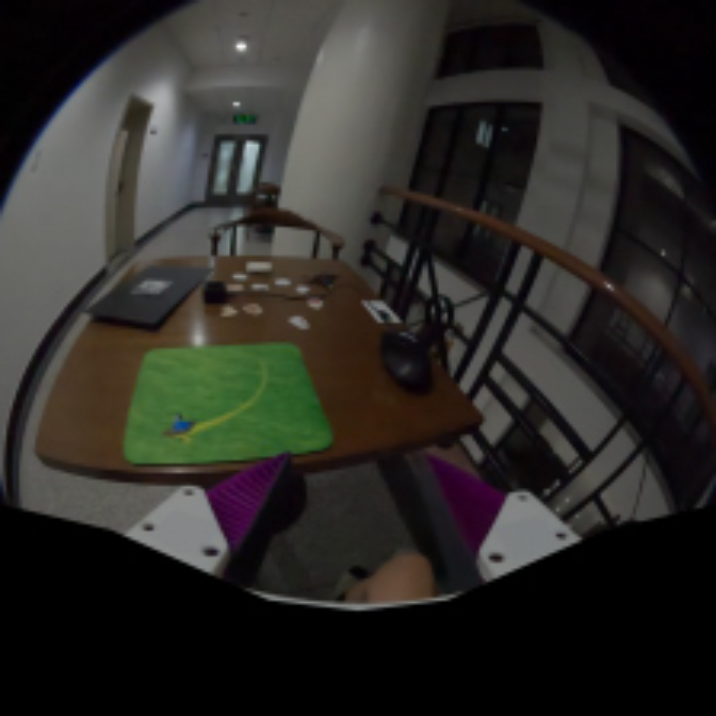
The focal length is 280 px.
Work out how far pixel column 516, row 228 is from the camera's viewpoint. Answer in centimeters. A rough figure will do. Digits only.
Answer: 70
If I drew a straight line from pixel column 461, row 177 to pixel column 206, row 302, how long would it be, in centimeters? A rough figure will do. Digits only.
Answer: 535
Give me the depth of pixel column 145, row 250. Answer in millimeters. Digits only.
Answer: 2639
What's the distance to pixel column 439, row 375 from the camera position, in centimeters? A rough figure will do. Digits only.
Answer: 48
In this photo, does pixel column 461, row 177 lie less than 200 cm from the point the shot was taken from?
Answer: No.
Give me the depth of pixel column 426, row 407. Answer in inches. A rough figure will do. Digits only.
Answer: 16
